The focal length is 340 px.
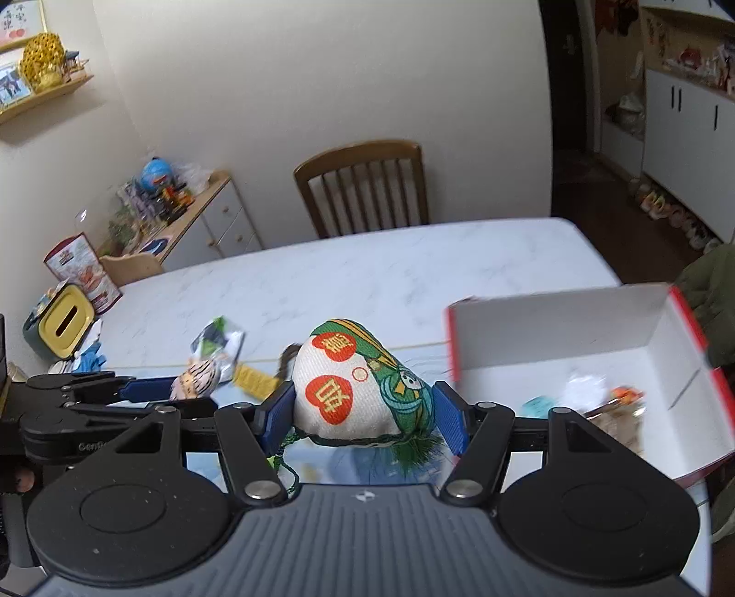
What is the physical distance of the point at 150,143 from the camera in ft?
3.67

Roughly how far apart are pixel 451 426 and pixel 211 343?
446mm

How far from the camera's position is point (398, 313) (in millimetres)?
500

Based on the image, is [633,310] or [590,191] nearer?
[633,310]

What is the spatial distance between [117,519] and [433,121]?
4.255 ft

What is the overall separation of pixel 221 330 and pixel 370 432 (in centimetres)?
44.9

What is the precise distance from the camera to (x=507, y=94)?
3.241 ft

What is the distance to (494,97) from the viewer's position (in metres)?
1.00

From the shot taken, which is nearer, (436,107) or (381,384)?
(381,384)

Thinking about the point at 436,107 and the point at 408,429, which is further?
the point at 436,107

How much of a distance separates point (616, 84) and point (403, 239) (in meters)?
2.72

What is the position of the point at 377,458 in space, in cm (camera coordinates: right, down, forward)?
(1.4, 16.4, 34.7)

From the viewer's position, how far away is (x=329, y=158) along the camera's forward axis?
1.09m

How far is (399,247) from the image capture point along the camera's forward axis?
24.43 inches

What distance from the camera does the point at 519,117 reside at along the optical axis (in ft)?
3.42

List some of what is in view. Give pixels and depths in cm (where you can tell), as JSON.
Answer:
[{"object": "red box", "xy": [551, 330], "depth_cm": 34.5}, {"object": "yellow tin", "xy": [64, 326]}]

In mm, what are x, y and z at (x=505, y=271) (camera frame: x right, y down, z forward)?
(223, -56, 512)

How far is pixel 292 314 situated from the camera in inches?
21.87
